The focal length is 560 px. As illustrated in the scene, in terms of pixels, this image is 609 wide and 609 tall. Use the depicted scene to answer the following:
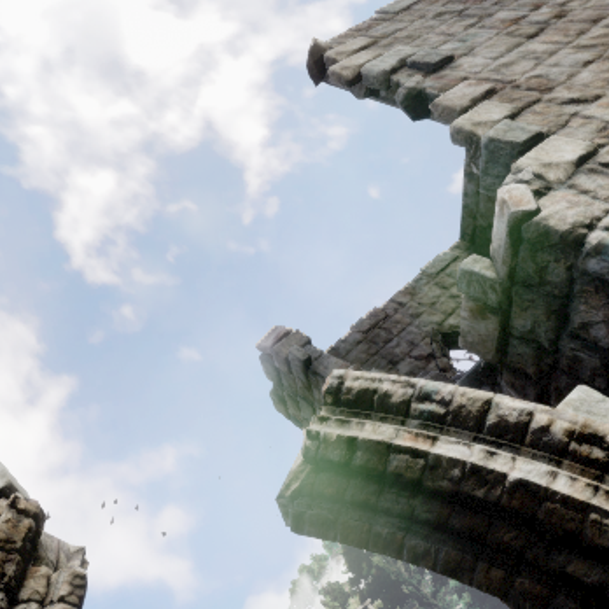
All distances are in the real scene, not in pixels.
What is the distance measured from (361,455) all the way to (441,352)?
7.97 m

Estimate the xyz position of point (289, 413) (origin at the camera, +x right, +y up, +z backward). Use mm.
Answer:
(-345, -1964, -10371)

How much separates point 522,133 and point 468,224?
25.6ft

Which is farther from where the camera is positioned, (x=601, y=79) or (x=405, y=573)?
(x=405, y=573)

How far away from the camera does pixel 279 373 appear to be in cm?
964

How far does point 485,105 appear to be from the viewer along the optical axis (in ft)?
17.8

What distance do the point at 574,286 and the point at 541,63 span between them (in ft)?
9.61

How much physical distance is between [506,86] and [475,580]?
4.66 meters

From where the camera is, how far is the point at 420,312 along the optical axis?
1146 cm

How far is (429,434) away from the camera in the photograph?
2920 millimetres

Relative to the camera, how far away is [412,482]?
2.93 meters

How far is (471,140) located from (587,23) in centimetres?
265

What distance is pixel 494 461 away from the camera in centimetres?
282

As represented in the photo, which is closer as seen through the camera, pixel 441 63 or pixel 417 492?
pixel 417 492

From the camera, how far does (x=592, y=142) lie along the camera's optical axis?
4.82 meters

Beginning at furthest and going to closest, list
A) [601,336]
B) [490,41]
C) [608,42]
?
1. [490,41]
2. [608,42]
3. [601,336]

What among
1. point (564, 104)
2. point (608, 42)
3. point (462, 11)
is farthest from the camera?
point (462, 11)

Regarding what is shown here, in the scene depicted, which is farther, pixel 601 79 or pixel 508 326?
pixel 601 79

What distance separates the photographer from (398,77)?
249 inches

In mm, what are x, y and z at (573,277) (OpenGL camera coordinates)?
(1839, 207, -4257)

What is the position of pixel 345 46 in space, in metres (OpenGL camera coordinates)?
(0.49, 3.33, -7.19)

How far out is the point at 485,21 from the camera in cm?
712

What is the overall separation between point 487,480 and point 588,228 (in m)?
2.12
